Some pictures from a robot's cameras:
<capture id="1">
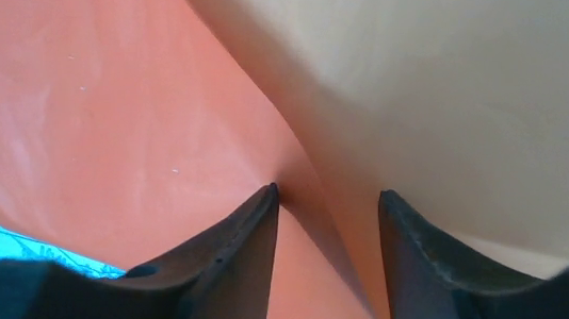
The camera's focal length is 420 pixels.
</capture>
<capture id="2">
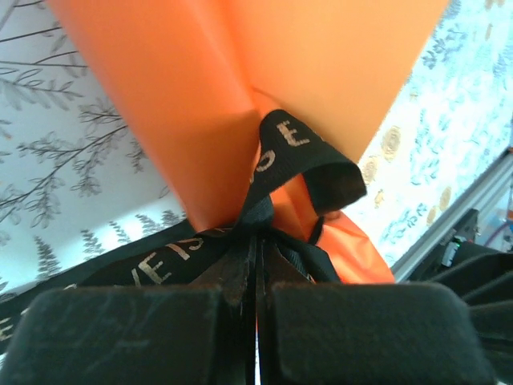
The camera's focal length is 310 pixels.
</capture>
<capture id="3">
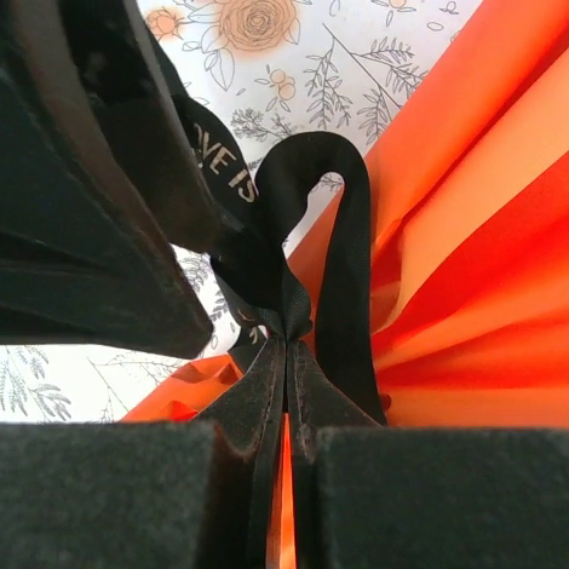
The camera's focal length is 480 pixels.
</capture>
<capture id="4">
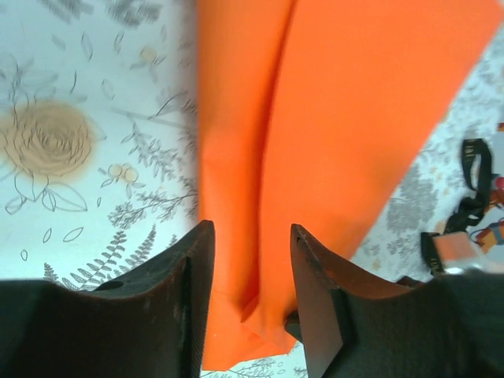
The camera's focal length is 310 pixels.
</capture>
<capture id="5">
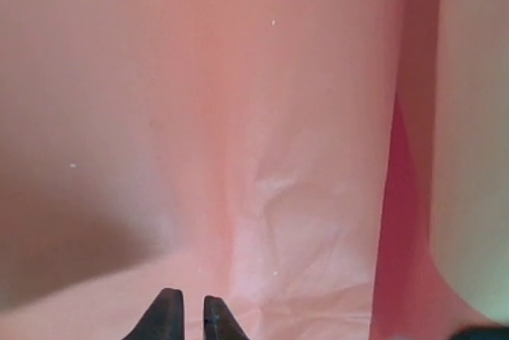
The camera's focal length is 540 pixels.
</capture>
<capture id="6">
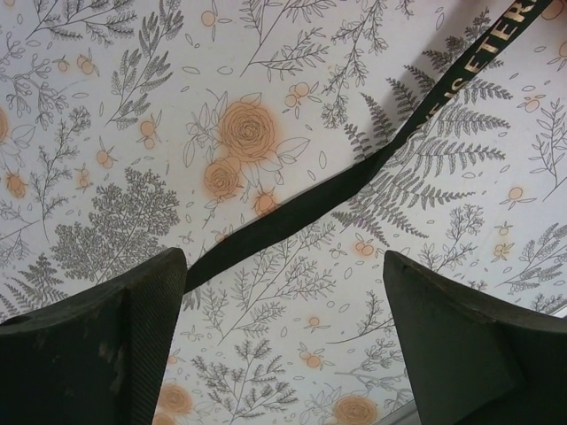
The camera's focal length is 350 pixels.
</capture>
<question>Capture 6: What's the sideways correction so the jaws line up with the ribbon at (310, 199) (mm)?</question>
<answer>Measured left/right from the fingertips, the ribbon at (310, 199) sits 20 millimeters to the right.</answer>
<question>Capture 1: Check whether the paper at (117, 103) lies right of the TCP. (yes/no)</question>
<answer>no</answer>
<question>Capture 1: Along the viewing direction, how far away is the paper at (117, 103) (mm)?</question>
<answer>The depth of the paper at (117, 103) is 168 millimeters.</answer>
